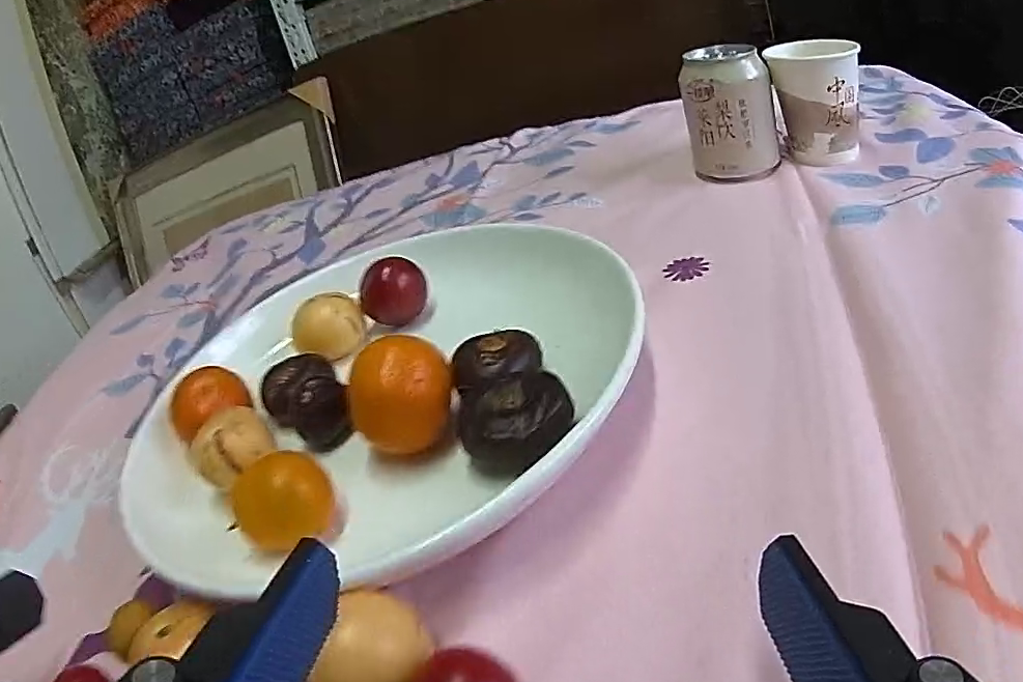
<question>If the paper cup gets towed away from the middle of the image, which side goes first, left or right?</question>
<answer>right</answer>
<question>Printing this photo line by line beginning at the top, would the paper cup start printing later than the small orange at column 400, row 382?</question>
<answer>no</answer>
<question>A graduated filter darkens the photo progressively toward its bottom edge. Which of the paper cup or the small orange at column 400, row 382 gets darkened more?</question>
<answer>the small orange</answer>
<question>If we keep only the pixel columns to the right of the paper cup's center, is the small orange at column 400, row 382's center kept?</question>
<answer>no</answer>
